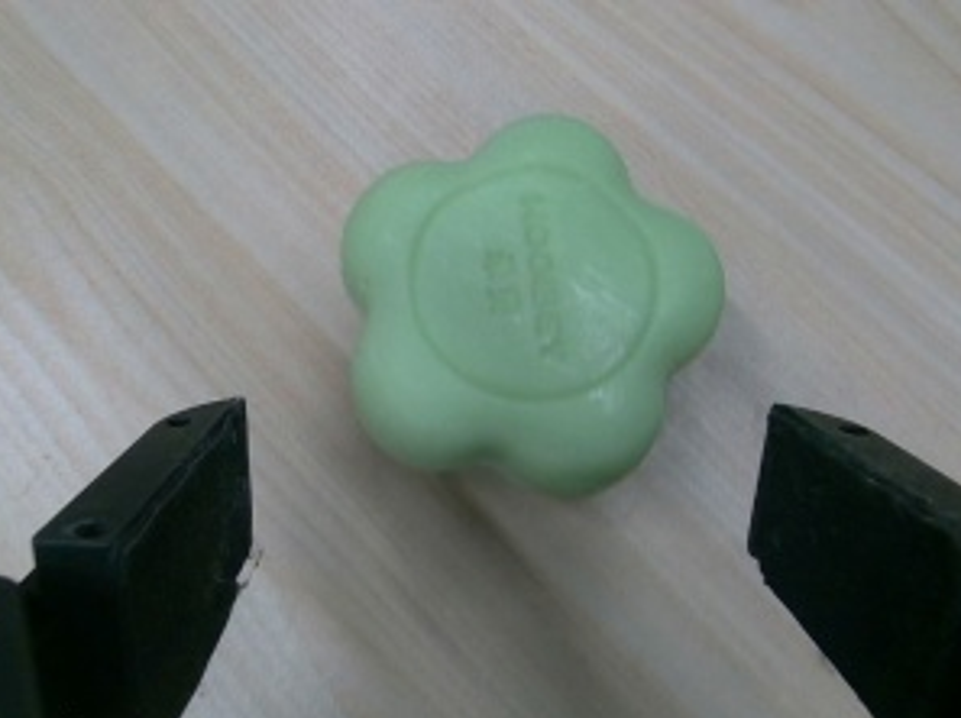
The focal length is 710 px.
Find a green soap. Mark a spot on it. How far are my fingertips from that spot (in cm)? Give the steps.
Where the fingertips would meet: pixel (488, 428), depth ≈ 11.2 cm
Green soap: pixel (535, 286), depth ≈ 10.9 cm
Ahead = object depth − fingertip depth = 10.9 − 11.2 = -0.3 cm
Right of the fingertips ≈ 0.7 cm
Down from the fingertips ≈ -2.2 cm
Straight-line distance = √(ahead² + right² + down²) = √((-0.3)² + 0.7² + (-2.2)²) = 2.3 cm
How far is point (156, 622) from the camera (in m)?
0.068
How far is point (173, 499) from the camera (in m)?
0.071
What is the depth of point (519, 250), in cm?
10.9
